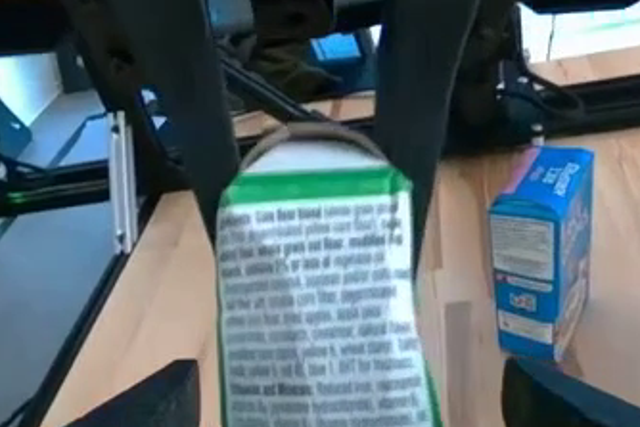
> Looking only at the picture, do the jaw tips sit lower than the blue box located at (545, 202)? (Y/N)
Y
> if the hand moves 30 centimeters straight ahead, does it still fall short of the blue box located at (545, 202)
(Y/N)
N
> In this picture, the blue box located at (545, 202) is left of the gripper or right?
Right
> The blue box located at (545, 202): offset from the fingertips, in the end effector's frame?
Right by 12.6 centimeters / down by 2.8 centimeters / forward by 24.6 centimeters
